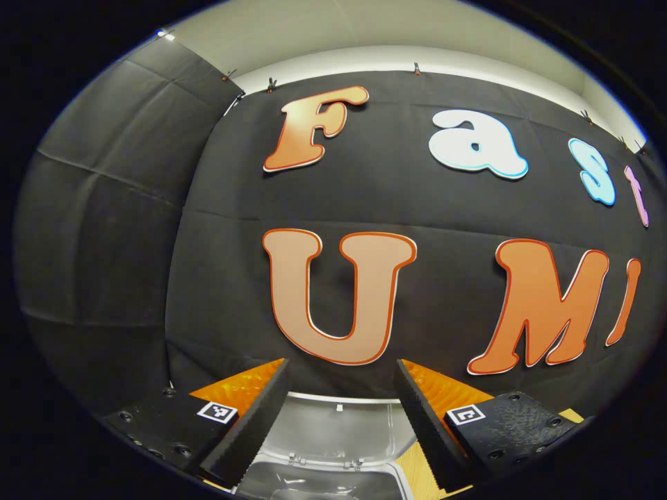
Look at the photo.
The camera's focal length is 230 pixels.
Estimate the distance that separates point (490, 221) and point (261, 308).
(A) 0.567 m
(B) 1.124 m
(A)
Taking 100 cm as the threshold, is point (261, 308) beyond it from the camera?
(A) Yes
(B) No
(B)
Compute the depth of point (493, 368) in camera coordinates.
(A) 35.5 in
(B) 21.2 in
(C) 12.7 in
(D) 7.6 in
(C)
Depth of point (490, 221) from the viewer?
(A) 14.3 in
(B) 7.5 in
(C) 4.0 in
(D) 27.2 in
(A)
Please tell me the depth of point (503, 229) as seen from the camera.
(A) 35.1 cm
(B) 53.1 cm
(A)
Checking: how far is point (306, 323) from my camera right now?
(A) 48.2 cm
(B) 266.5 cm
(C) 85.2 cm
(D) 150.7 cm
(A)
